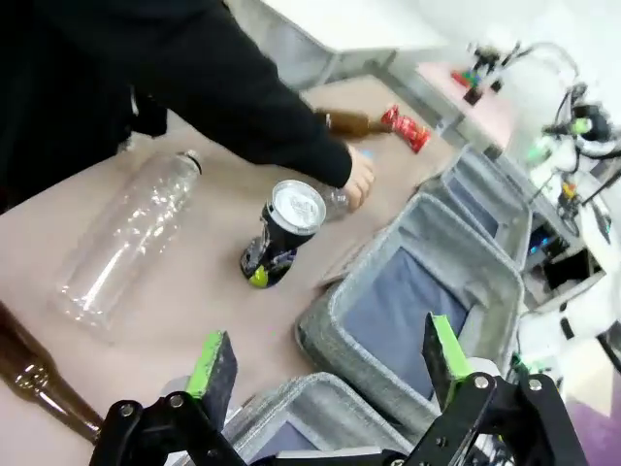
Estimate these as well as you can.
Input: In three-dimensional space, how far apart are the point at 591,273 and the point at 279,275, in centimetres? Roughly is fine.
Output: Approximately 199 centimetres
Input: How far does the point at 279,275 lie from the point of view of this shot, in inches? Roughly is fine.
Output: Approximately 16 inches
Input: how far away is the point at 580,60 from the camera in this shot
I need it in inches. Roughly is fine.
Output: Approximately 78 inches
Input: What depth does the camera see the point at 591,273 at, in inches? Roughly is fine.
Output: Approximately 61 inches
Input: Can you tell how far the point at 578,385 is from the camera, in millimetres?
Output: Approximately 696 millimetres
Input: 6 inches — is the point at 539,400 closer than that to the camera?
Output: Yep
